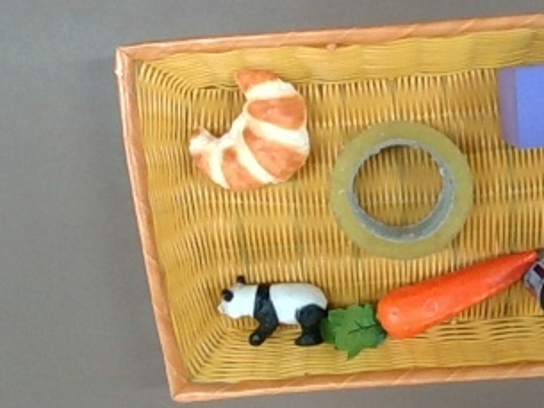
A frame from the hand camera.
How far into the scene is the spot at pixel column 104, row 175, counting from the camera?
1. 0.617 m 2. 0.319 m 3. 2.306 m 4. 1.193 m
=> 1
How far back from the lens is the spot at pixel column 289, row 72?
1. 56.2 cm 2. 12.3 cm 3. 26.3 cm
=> 1
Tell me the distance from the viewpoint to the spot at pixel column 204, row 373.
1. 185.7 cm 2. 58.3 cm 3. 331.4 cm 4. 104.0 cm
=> 2
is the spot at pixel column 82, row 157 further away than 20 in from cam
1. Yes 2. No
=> 1
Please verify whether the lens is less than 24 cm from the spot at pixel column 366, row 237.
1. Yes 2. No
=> 2
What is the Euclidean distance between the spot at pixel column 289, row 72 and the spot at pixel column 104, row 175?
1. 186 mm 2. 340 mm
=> 1
